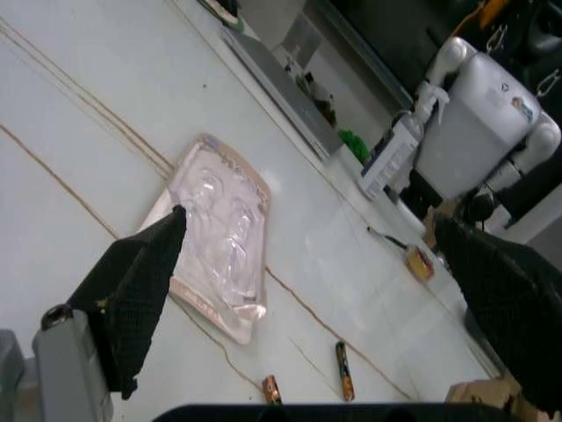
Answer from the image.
Measured in 3D, the distance from the point at (544, 215) to the point at (152, 216) is 94.2 inches.
Measured in 3D, the distance from the point at (95, 349) to the point at (471, 337) is 27.6 inches.
Measured in 3D, the distance from the point at (383, 234) to the point at (206, 54) is 16.2 inches.
The distance between the lens and the point at (206, 54) is 19.7 inches.
Seen from the camera, the point at (152, 216) lies at a depth of 8.8 inches.
Relative to the camera, the point at (544, 215) sits at a depth of 70.9 inches.
